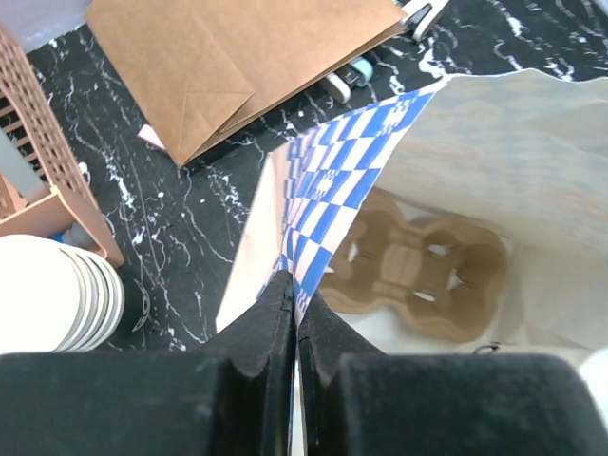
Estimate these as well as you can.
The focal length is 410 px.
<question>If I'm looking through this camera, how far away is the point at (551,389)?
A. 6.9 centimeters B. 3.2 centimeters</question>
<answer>B. 3.2 centimeters</answer>
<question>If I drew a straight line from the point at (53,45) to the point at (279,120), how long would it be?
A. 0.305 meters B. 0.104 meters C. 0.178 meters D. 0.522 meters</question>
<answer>A. 0.305 meters</answer>
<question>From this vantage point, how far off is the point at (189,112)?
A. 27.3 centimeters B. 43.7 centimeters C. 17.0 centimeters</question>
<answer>B. 43.7 centimeters</answer>
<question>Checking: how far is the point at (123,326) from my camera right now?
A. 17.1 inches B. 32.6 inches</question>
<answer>A. 17.1 inches</answer>
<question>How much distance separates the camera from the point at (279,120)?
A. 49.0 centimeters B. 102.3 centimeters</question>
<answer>A. 49.0 centimeters</answer>
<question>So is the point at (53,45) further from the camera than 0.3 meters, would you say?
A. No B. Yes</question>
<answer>B. Yes</answer>
